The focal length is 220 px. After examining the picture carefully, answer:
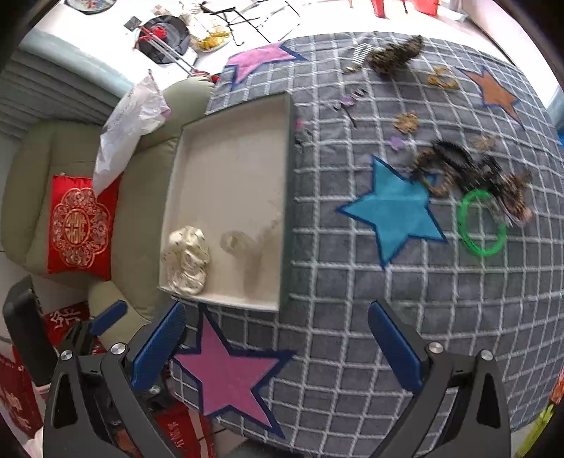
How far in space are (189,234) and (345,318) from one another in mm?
231

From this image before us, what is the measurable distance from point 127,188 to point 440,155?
820 millimetres

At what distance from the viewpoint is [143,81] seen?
0.433m

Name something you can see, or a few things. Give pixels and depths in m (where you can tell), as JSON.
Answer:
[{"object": "green bangle", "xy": [481, 221]}, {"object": "tray", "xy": [225, 175], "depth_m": 0.312}]

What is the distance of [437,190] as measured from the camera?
19.9cm

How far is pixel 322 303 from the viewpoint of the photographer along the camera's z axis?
0.785ft

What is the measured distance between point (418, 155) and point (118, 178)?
0.877m

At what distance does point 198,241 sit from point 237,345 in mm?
154

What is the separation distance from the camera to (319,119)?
10.64 inches

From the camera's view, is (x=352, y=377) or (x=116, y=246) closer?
(x=352, y=377)

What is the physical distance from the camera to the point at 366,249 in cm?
22.9

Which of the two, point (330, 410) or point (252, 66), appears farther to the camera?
point (252, 66)

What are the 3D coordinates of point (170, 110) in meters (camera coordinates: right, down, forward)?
(-0.284, -0.349, 0.452)

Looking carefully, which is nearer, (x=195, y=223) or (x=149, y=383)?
(x=149, y=383)

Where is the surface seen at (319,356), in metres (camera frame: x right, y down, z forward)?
(0.052, 0.140, 0.231)

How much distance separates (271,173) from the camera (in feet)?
0.929

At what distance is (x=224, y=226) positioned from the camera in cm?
29.9

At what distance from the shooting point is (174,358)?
31.8 centimetres
